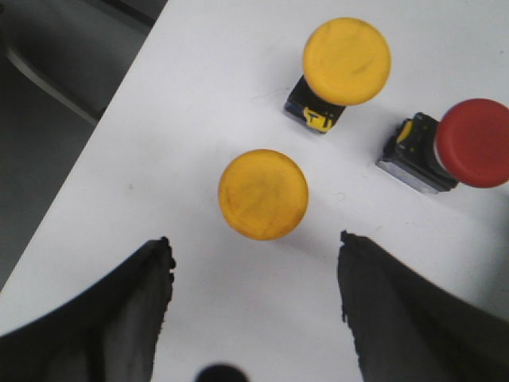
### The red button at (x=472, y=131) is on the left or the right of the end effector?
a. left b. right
b

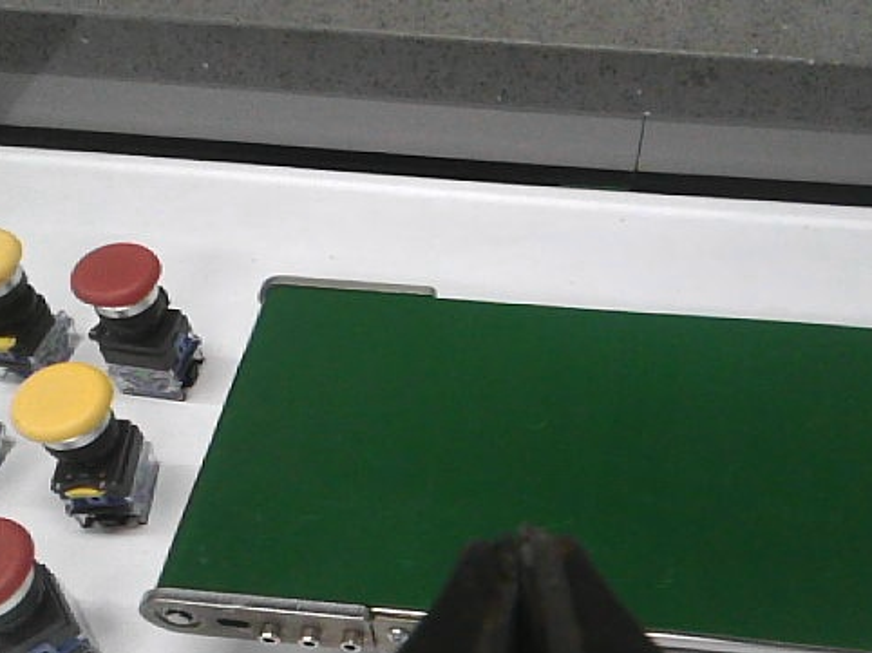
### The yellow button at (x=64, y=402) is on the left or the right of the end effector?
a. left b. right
a

